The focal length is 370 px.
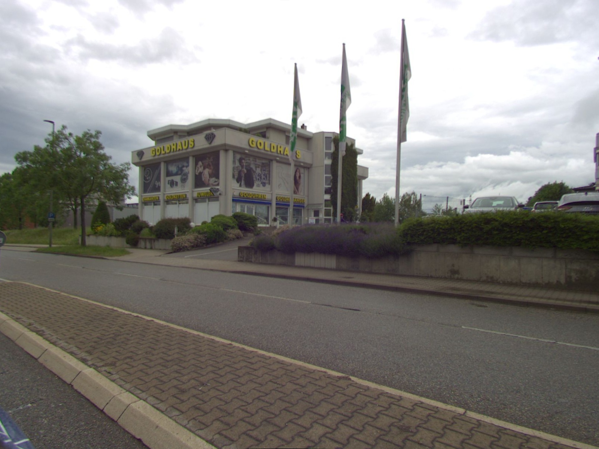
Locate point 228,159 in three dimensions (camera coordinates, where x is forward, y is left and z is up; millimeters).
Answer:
(34813, 6712, 5969)

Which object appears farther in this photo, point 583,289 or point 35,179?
point 35,179

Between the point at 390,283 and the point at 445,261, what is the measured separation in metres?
2.10

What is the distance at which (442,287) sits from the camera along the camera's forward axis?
392 inches

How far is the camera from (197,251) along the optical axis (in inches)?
942

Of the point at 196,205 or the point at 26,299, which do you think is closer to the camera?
the point at 26,299

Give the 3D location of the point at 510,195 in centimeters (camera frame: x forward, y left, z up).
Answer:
(1363, -755, 100)

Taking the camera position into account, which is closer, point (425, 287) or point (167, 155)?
point (425, 287)

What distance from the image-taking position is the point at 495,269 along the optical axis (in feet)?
35.1

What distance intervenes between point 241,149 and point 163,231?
35.3 ft

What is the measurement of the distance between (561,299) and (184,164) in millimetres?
35636

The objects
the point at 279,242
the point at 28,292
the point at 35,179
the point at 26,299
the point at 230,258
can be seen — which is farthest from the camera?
the point at 35,179

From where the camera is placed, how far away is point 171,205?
46.9 metres

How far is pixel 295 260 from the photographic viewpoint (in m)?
15.2

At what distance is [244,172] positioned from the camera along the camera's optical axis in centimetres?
3671

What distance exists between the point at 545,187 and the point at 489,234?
259ft

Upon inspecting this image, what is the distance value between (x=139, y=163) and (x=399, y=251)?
38934 mm

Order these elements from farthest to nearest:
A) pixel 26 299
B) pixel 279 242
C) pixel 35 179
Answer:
pixel 35 179 → pixel 279 242 → pixel 26 299

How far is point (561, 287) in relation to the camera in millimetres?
9757

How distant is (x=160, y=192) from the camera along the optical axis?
135ft

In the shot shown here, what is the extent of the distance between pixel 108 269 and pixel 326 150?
36.3m

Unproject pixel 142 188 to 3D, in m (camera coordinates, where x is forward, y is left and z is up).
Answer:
(44.17, 18.82, 4.21)

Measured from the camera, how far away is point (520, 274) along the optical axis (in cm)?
1030
